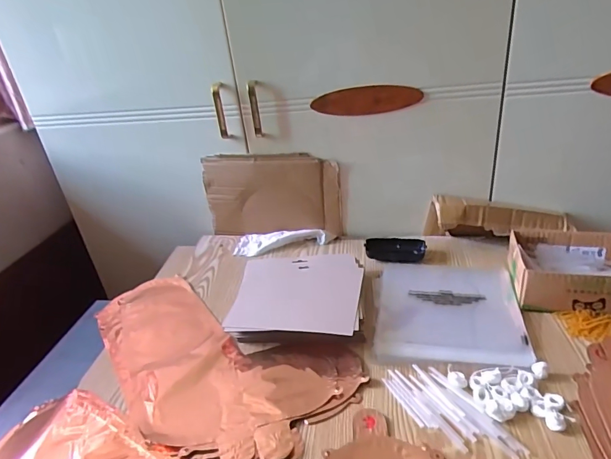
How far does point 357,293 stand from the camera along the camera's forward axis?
2.128 ft

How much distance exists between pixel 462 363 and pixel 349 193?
1.298ft

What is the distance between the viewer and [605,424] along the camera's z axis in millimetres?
459

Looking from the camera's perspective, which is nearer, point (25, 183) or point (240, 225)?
point (240, 225)

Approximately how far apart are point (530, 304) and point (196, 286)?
0.556 metres

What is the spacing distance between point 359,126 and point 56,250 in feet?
2.795

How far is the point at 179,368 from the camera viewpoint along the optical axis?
0.594 meters

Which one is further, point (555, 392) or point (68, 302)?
point (68, 302)

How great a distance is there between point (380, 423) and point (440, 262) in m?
0.355

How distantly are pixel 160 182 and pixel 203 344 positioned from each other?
84.1 cm

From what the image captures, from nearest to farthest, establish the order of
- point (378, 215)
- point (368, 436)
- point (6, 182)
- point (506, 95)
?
point (368, 436) → point (506, 95) → point (378, 215) → point (6, 182)

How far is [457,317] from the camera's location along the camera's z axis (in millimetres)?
635

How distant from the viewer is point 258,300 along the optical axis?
0.656m

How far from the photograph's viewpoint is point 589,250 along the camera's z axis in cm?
68.6

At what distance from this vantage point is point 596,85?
68.5 cm

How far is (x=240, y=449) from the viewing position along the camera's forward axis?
47.7cm

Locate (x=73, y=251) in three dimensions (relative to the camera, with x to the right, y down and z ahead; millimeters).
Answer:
(-634, 60, 1138)

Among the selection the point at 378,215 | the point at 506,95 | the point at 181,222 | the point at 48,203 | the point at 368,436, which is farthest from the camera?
the point at 181,222

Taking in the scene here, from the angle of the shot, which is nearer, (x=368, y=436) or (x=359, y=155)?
(x=368, y=436)

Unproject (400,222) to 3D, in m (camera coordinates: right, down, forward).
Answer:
(0.192, -0.015, 0.841)

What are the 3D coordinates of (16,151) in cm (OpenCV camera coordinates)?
(-72.3, -19.4, 104.4)

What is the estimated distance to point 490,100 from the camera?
2.383 feet

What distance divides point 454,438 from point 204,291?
1.553 ft
